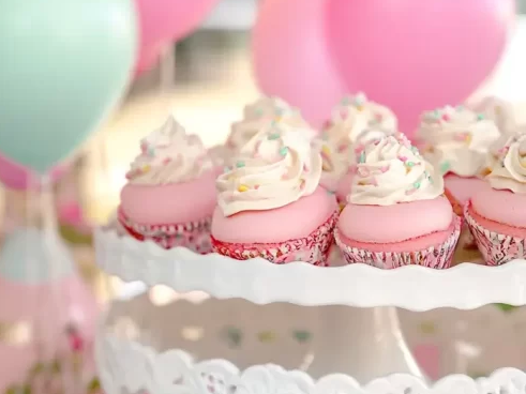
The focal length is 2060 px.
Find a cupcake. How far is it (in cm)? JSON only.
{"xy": [169, 191], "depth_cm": 103.6}
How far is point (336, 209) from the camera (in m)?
1.009
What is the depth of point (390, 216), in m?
0.967
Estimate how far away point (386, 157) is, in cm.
96.8
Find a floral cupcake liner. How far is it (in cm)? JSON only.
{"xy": [285, 247], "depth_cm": 97.5}
